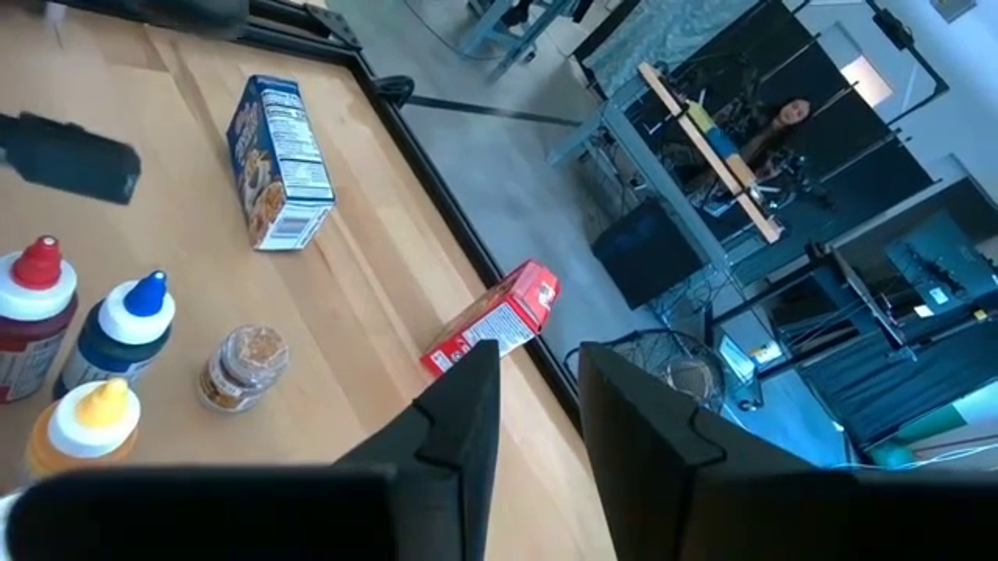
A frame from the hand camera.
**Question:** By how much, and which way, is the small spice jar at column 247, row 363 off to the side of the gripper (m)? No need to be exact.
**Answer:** Left by 0.16 metres

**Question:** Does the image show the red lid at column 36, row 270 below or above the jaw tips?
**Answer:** Above

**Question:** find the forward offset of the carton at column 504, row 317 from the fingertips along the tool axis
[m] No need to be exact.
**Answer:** 0.27 metres

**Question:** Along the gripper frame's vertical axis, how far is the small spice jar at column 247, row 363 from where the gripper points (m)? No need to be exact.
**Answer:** Down by 0.09 metres

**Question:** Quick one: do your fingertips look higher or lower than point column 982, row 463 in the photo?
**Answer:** Higher

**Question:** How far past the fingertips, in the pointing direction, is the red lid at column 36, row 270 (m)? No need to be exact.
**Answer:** 0.09 metres

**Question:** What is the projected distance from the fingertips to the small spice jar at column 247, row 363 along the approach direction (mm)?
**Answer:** 161 millimetres

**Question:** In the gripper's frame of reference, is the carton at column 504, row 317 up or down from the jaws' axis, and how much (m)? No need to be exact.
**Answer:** Down by 0.12 metres

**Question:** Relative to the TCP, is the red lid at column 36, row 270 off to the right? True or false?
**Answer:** False

